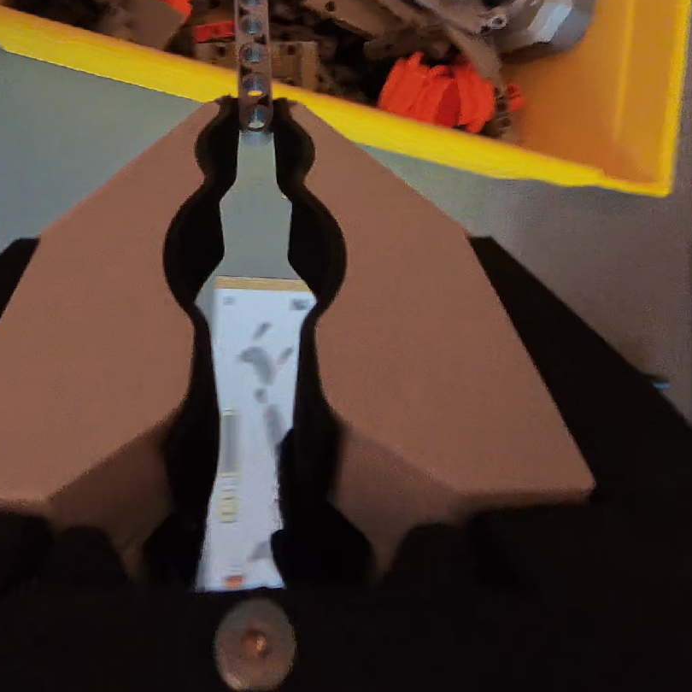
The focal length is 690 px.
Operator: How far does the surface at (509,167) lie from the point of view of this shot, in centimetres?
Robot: I'd estimate 30.8 cm.
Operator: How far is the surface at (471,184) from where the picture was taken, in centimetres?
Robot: Roughly 37.6 cm.
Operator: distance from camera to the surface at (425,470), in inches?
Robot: 2.9 in from the camera.
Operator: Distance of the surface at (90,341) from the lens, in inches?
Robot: It's about 3.1 in away.
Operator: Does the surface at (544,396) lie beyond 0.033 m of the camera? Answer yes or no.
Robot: yes
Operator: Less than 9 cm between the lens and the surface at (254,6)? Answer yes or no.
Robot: no
